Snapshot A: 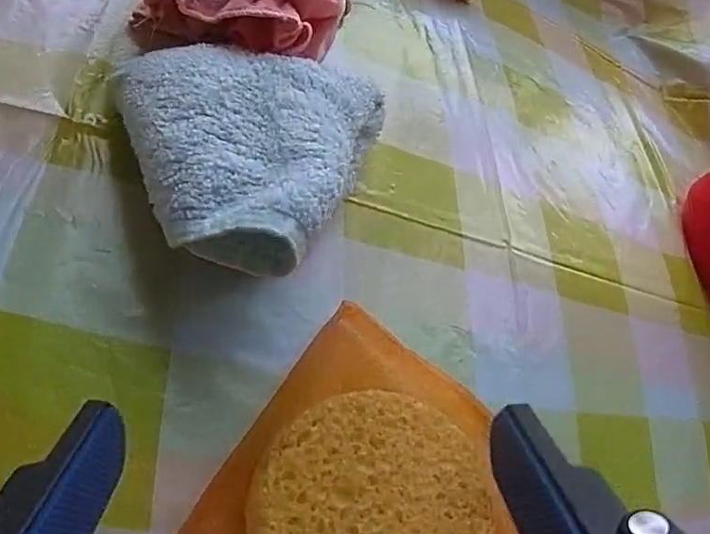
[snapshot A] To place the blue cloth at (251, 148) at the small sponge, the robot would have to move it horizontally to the right in the image.
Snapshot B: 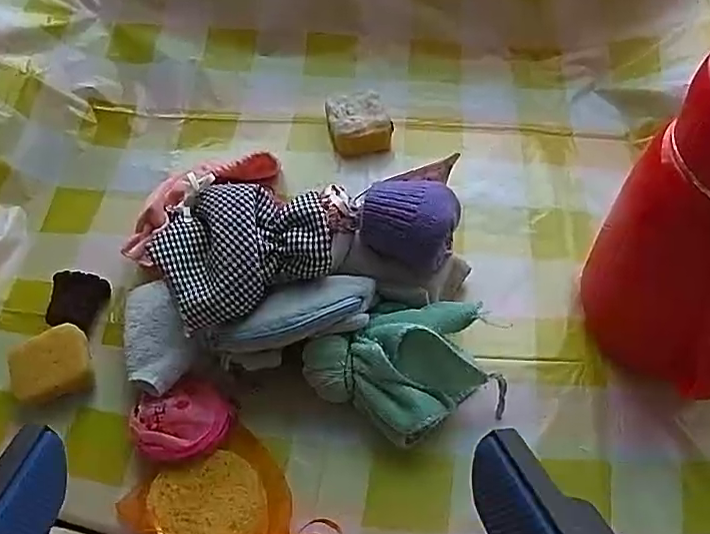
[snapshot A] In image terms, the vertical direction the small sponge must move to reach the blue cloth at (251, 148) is up.
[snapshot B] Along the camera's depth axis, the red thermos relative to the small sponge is closer.
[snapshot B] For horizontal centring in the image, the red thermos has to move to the left.
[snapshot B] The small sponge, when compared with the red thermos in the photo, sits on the left.
